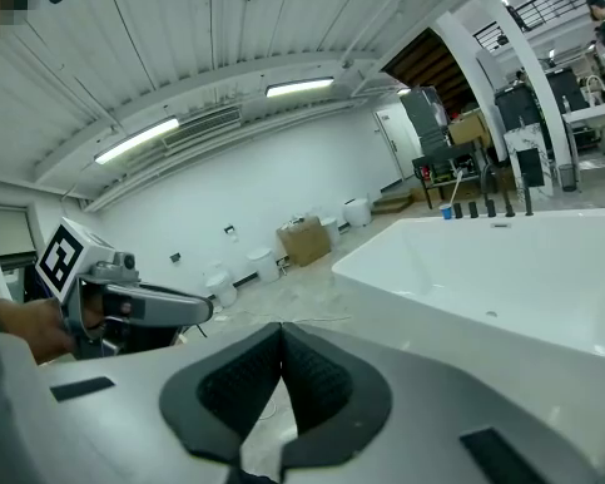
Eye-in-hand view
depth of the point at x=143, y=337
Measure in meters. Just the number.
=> 0.14
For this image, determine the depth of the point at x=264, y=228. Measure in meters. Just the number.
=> 3.54
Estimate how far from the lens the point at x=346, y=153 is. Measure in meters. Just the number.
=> 4.05
